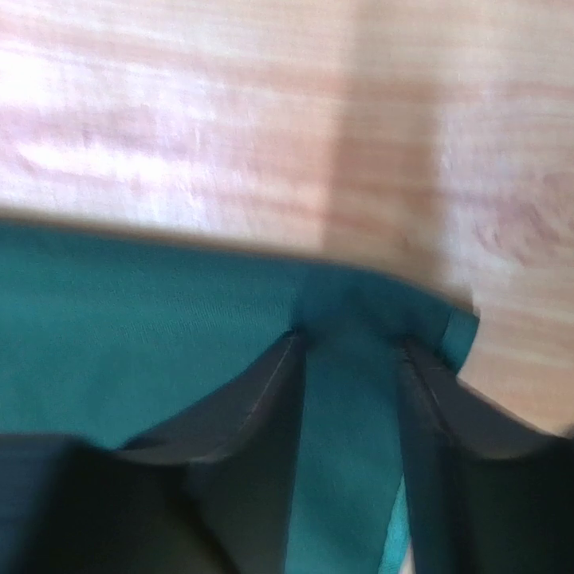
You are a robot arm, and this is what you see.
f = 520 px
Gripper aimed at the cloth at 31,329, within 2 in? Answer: no
